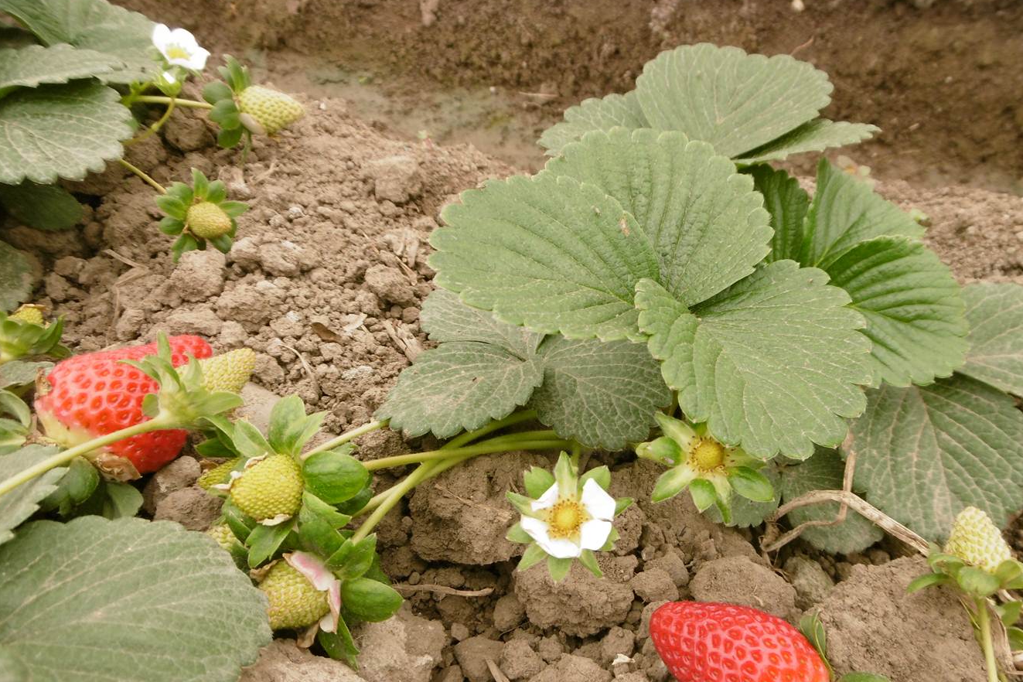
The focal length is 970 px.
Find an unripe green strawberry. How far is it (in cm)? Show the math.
Position in the image: (269, 488)
Edge pixels: (234, 504), (301, 474)
Apparent size = sqrt((301 - 234)^2 + (504 - 474)^2) = 73 px
Real size: about 1.7 cm
Depth = focal length * real size / apparent size = 970 * 1.7 / 73 = 22.6 cm
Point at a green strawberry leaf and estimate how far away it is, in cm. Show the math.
Position in the image: (545, 256)
Edge pixels: (436, 230), (659, 274)
Apparent size = sqrt((659 - 436)^2 + (274 - 230)^2) = 227 px
Real size: about 5.7 cm
Depth = focal length * real size / apparent size = 970 * 5.7 / 227 = 24.4 cm
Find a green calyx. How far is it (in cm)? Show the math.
Position in the image: (704, 467)
Edge pixels: (640, 444), (772, 499)
Apparent size = sqrt((772 - 640)^2 + (499 - 444)^2) = 143 px
Real size: about 3.6 cm
Depth = focal length * real size / apparent size = 970 * 3.6 / 143 = 24.4 cm
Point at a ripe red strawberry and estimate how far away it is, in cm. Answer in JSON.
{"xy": [742, 667], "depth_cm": 21.7}
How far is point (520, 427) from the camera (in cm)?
28.7
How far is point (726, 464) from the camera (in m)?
0.245
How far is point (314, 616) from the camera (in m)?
0.223
